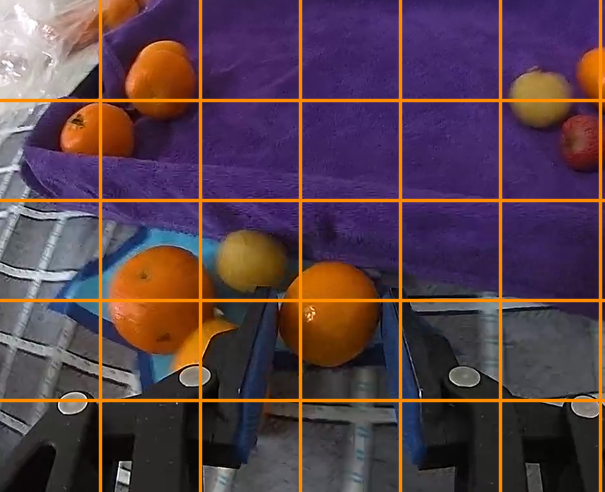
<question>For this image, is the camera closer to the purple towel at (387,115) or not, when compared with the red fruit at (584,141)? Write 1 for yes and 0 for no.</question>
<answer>0</answer>
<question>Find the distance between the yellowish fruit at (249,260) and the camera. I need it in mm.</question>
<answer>141 millimetres</answer>
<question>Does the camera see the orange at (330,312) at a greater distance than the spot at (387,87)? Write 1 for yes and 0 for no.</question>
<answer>0</answer>
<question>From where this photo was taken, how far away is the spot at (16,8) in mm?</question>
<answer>291 millimetres</answer>
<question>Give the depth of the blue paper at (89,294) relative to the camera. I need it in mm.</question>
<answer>167 millimetres</answer>
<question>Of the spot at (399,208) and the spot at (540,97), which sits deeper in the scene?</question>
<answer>the spot at (540,97)</answer>
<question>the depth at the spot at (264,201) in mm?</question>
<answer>137 millimetres</answer>
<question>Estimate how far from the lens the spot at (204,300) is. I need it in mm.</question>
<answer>136 millimetres</answer>
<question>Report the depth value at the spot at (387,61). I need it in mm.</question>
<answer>205 millimetres</answer>
